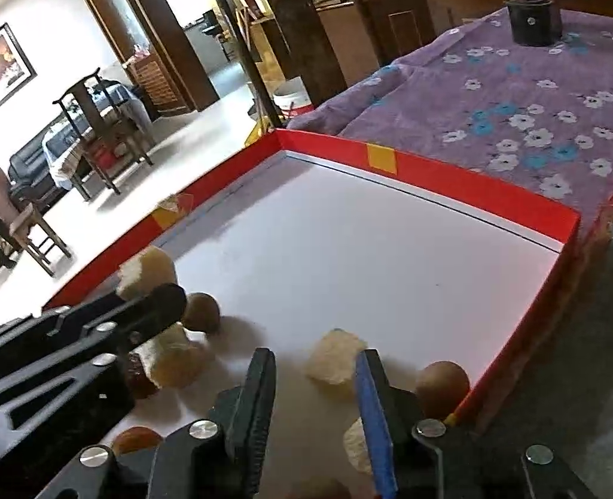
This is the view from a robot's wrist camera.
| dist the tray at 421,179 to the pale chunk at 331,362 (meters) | 0.132 |
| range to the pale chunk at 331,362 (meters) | 0.140 |
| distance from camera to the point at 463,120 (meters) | 0.277 |
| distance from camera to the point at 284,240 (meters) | 0.234 |
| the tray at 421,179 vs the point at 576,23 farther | point at 576,23 |
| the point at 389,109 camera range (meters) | 0.328 |
